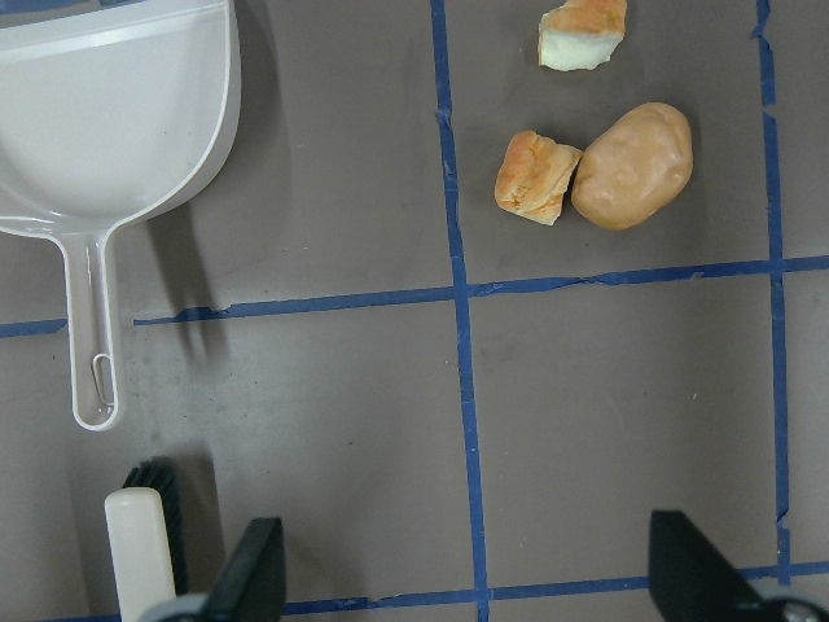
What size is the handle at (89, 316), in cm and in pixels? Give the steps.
Physical span ≈ 12.7 cm
Endpoints: (82, 233), (100, 429)
Span in the image = sqrt((100 - 82)^2 + (429 - 233)^2) = 197 px
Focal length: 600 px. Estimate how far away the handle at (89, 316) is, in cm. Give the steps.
Distance = focal length * physical span / span in the image = 600 * 12.7 / 197 = 38.7 cm
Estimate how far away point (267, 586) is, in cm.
13.0
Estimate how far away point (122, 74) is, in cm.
44.1
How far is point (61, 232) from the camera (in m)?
0.394
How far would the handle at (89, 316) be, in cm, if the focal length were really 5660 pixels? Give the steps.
Distance = focal length * physical span / span in the image = 5660 * 12.7 / 197 = 364.9 cm
